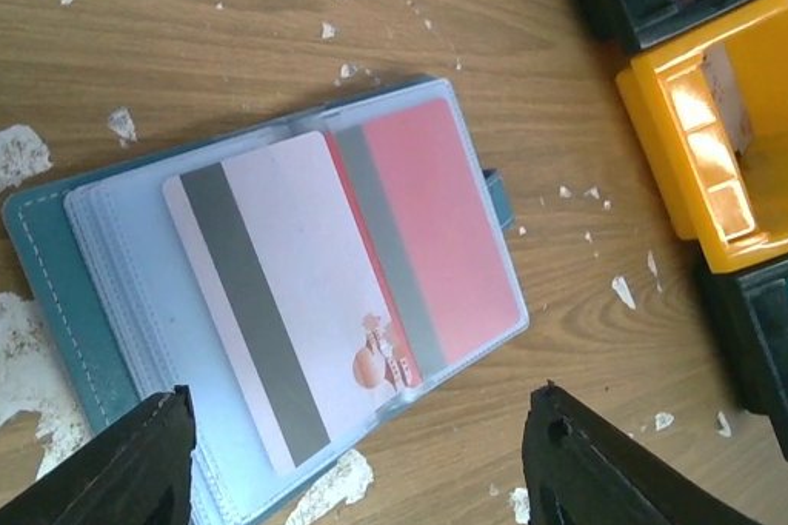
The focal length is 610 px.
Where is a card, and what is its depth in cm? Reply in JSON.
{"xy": [310, 328], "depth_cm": 17.3}
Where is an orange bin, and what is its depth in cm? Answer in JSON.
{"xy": [736, 103], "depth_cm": 40.3}
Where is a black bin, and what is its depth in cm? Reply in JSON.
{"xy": [777, 313], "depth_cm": 30.0}
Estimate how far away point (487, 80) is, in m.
0.26
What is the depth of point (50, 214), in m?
0.14
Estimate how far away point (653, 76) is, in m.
0.28
